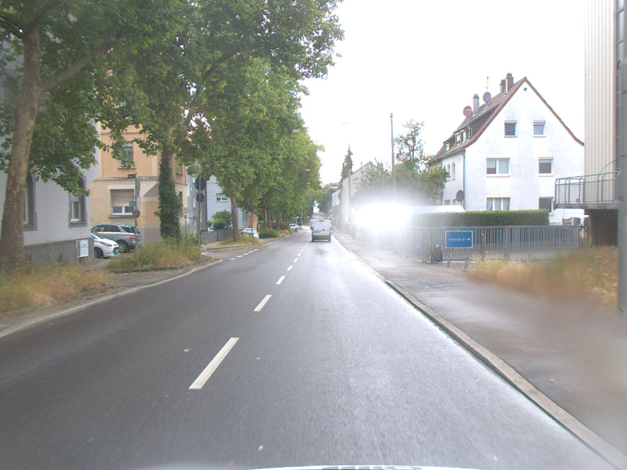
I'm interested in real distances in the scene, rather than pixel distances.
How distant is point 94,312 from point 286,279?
8331 millimetres

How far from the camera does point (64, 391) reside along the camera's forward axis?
6.22 m

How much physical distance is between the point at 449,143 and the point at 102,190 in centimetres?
2997

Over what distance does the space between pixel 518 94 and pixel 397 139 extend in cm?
966

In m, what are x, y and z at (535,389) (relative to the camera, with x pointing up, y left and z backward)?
(-1.46, -2.20, -6.18)

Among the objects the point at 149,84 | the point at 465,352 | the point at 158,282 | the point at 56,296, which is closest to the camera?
the point at 465,352

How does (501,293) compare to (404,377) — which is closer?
(404,377)

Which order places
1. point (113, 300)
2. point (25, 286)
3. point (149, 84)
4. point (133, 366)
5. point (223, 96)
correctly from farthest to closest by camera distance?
1. point (223, 96)
2. point (149, 84)
3. point (113, 300)
4. point (25, 286)
5. point (133, 366)

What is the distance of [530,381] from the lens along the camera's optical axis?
641 cm

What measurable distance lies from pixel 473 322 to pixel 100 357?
5650 millimetres

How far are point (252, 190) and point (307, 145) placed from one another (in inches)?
1000

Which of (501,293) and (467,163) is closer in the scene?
(501,293)

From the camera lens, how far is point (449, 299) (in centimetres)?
1324

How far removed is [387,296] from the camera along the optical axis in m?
15.1

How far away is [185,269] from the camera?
23081mm

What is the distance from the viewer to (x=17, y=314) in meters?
10.6

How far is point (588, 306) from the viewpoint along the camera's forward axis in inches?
398

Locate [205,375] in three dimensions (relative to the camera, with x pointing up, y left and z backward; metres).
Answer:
(-1.43, 1.14, -6.81)

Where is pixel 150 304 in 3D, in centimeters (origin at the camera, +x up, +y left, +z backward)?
(-135, 331, -1304)

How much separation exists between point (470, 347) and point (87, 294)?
870 cm

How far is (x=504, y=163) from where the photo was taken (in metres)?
47.7

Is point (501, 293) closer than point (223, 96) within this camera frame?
Yes

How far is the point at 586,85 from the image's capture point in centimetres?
2733
